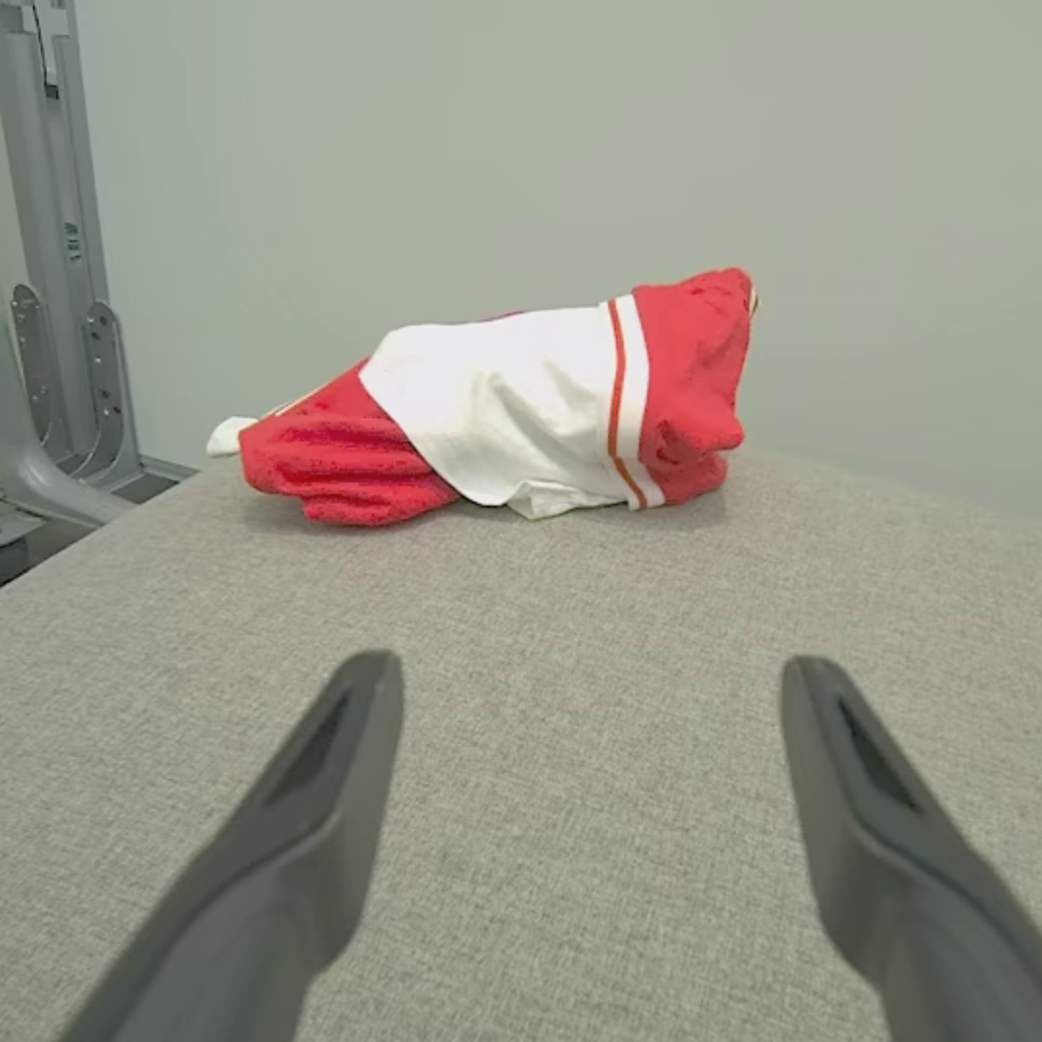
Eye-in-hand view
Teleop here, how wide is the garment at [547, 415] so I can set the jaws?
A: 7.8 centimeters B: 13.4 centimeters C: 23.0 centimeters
A: 7.8 centimeters
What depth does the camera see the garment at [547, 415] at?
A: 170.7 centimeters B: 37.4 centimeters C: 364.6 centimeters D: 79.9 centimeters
B: 37.4 centimeters
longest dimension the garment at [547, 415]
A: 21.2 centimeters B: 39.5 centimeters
A: 21.2 centimeters
